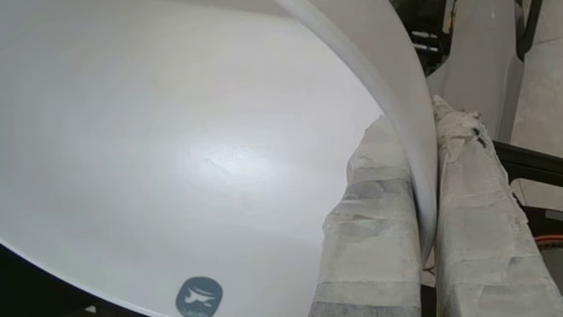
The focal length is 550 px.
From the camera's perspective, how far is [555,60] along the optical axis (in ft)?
3.686

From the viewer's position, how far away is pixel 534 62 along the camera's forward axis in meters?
1.148

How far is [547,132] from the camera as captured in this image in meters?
1.218

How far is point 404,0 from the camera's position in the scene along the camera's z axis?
95.8cm

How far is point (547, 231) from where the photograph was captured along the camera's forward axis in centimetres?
31.9

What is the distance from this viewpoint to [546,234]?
317 mm

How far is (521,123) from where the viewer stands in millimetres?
1234

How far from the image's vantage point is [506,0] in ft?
2.925
